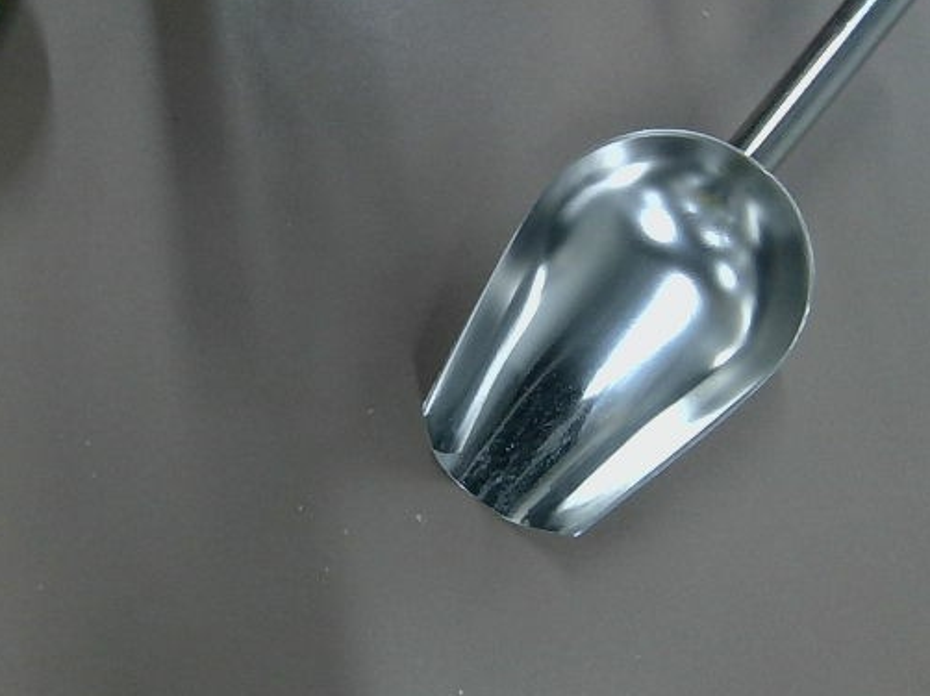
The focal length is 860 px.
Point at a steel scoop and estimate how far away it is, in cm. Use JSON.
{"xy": [627, 339], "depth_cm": 30.2}
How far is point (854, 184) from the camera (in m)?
0.329
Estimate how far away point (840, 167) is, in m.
0.330
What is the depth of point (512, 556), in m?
0.316
